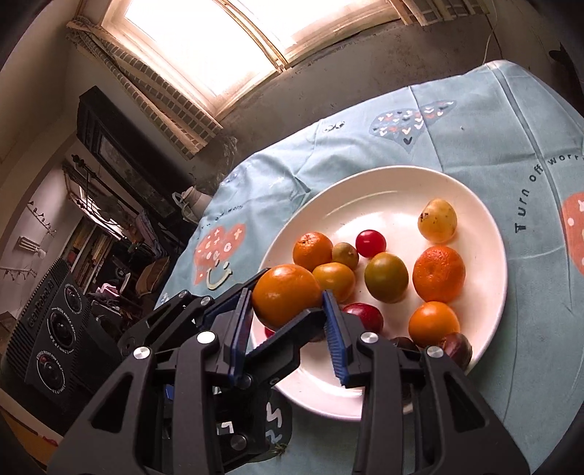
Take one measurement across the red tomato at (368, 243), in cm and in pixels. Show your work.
Actual size ≈ 2.9 cm
Endpoints: (356, 250), (383, 236)
Apparent size = √((383 - 356)² + (250 - 236)²) = 30 px
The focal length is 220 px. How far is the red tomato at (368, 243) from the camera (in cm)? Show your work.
Depth = focal length · actual size / apparent size = 220 · 2.9 / 30 = 21.3 cm
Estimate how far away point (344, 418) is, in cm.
11.6
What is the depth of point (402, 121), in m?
0.289
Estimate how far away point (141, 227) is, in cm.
176.1
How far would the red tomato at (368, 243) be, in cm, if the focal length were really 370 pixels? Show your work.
Depth = focal length · actual size / apparent size = 370 · 2.9 / 30 = 35.8 cm
